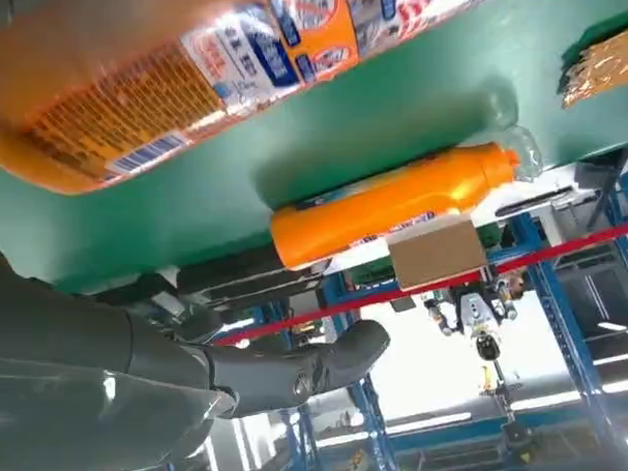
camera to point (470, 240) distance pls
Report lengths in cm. 119.9 centimeters
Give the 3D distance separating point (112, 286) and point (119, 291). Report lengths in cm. 1.5 centimeters
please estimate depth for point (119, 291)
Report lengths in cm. 72.6 centimeters
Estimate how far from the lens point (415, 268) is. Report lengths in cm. 122.6 centimeters
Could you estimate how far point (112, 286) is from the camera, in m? 0.726 meters
